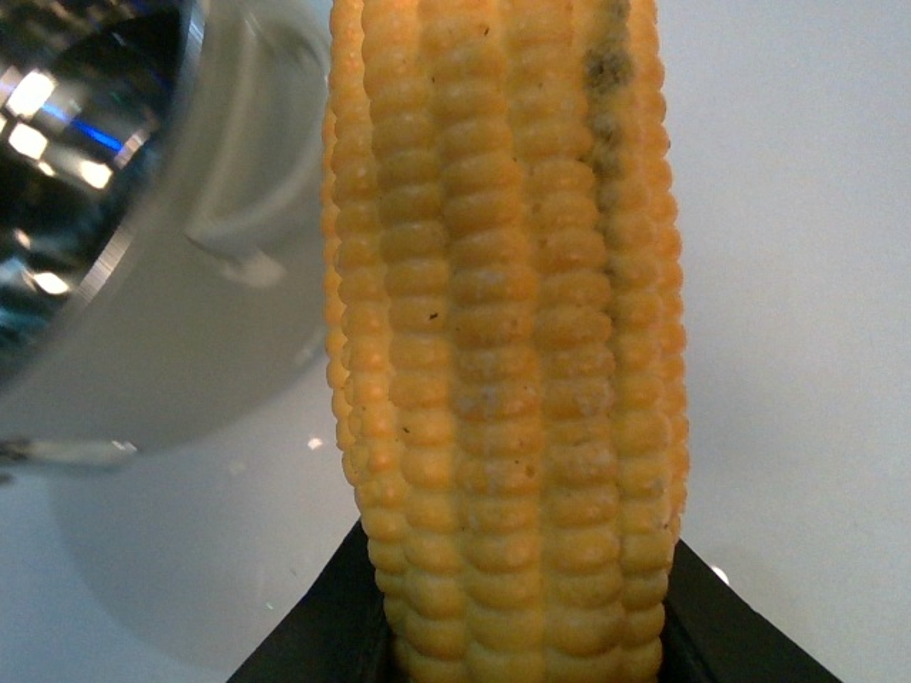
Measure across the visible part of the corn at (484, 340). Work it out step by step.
Physical size ≈ 4.4 cm
Edge pixels: (327, 344), (683, 336)
Apparent size = √((683 - 327)² + (344 - 336)²) = 356 px
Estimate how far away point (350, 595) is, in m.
0.064
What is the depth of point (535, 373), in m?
0.063
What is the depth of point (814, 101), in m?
0.253
